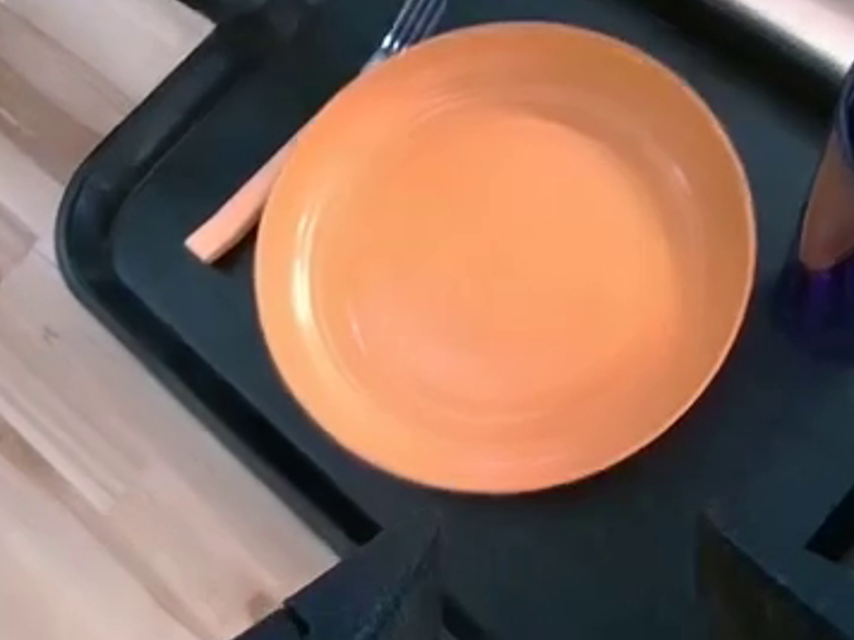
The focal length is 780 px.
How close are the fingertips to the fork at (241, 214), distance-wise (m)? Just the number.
0.384
